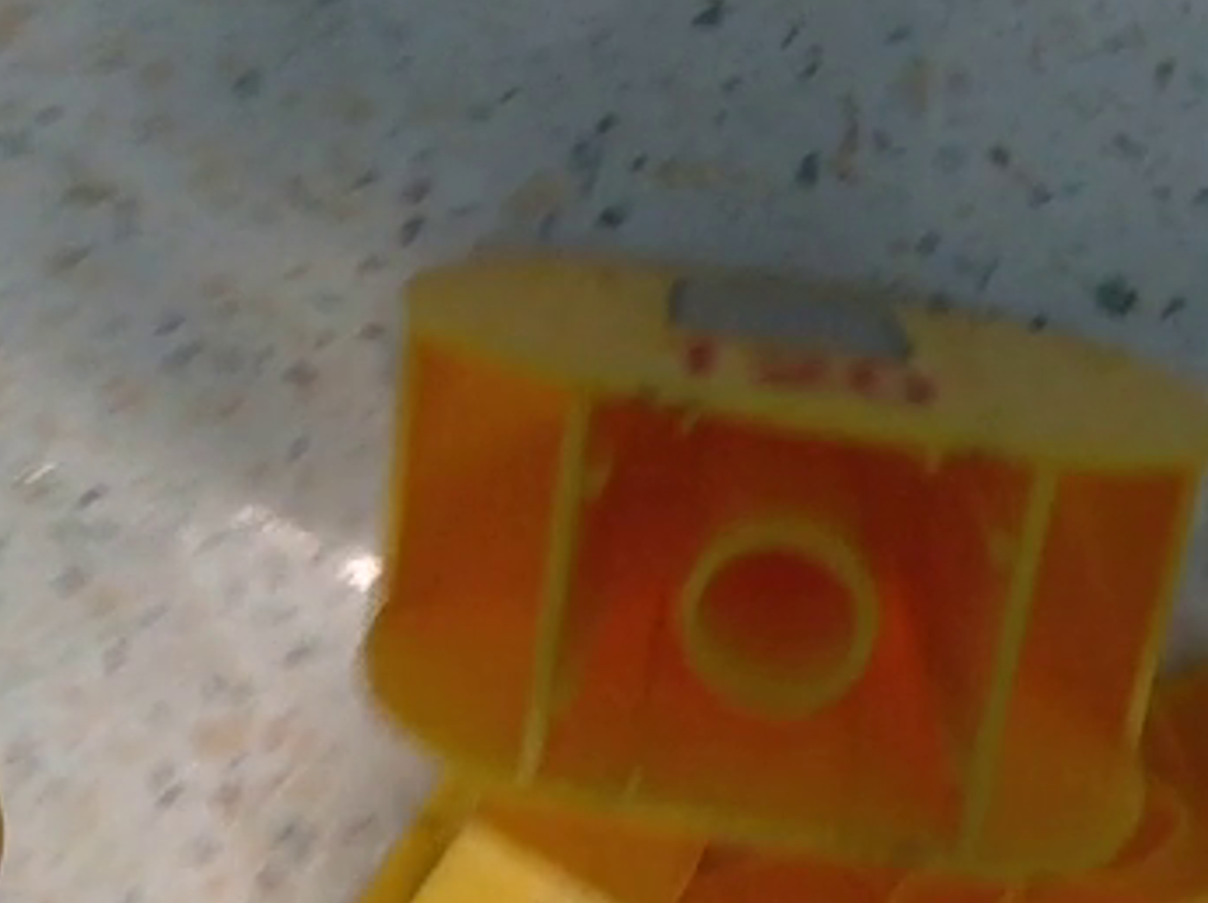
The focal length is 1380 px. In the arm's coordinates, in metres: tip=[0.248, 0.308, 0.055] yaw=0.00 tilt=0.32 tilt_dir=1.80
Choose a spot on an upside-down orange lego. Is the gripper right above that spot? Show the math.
Upside-down orange lego: at (800, 603)
Where the gripper would land: (667, 770)
Error right in the picture ≈ 0.009 m
Error up in the picture ≈ 0.011 m
Picture right, in the arm's axes = (cos(yaw), sin(yaw)) = (cos(0.00), sin(0.00)) = (1.000, 0.000)
Picture up, in the arm's axes = (-sin(yaw), cos(yaw)) = (0.000, 1.000)
Move = error right × picture right + error up × picture up = 0.009 × (1.000, 0.000) + 0.011 × (0.000, 1.000) = (0.009, 0.011) m
Goal = tip + move = (0.248, 0.308) + (0.009, 0.011) = (0.257, 0.319) m
Length of the move = √(0.009² + 0.011²) = 0.014 m
Lined up (within 0.02 m)? 0.014 < 0.02, so yes
